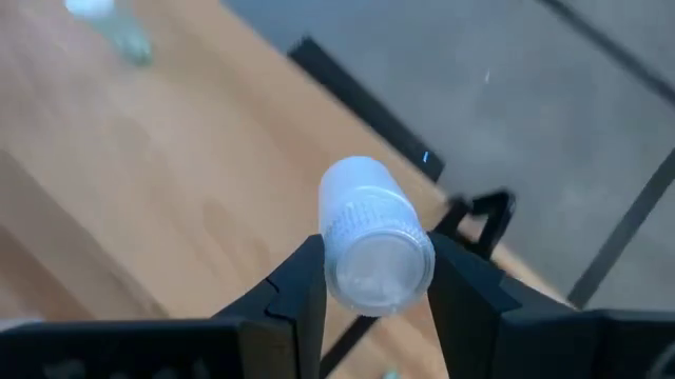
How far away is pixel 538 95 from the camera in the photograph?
4.412 feet

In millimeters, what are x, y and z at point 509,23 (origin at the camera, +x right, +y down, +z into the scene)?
(677, -685, 1392)

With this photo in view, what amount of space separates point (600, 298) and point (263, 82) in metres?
1.47

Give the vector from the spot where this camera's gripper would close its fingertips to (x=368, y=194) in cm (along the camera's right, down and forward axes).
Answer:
(-0.3, -1.7, 0.0)

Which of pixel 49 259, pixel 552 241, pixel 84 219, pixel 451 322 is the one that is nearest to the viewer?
pixel 451 322

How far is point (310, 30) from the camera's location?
1.32 metres

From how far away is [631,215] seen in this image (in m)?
1.29

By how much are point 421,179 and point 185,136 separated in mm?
184

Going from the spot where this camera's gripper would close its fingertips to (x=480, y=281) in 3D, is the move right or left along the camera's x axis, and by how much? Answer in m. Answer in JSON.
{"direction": "right", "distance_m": 0.018}

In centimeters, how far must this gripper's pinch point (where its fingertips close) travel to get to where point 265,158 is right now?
17.3

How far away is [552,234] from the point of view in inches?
49.60

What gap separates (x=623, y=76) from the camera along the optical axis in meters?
1.40

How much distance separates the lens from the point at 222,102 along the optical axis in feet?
0.87

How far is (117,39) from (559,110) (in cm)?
150.0

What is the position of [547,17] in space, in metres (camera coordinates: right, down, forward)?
(0.848, -0.724, 1.415)

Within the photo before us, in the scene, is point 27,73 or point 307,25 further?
point 307,25

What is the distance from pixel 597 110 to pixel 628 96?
15.9 cm

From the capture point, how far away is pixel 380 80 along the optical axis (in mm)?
1299

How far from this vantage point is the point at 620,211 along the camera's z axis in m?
1.29

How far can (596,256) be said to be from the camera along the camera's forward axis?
125.9 cm

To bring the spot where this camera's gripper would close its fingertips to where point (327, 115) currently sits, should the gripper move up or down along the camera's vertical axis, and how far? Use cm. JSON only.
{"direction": "up", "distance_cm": 7.8}

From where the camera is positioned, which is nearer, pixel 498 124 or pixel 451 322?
pixel 451 322

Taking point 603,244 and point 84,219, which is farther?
point 603,244

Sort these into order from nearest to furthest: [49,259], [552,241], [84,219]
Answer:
1. [84,219]
2. [49,259]
3. [552,241]

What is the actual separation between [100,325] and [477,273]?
0.226 ft

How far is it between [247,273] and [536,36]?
1.59 m

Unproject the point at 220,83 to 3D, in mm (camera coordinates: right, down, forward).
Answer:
(-98, -84, 269)
